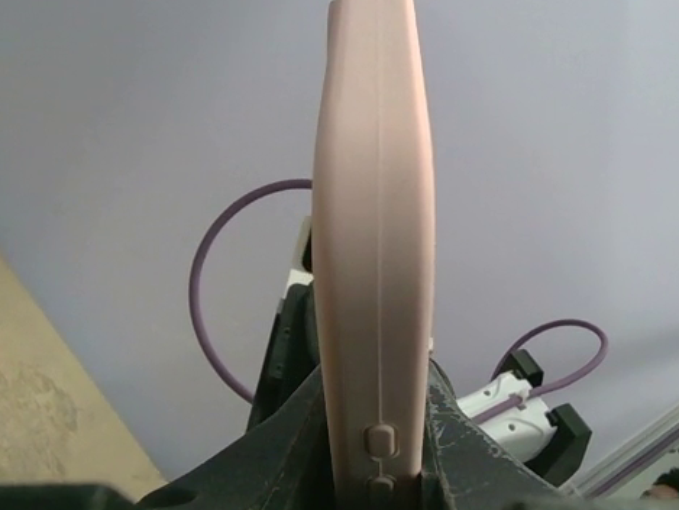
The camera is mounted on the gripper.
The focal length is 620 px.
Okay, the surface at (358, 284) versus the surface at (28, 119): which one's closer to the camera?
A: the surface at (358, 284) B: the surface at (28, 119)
A: the surface at (358, 284)
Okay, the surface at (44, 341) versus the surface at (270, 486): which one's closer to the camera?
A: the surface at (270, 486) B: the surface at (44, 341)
A: the surface at (270, 486)
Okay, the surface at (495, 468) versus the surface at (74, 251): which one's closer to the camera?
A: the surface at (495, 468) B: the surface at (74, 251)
A: the surface at (495, 468)
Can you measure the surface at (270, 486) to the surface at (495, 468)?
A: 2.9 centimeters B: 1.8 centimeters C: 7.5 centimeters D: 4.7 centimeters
A: 2.9 centimeters
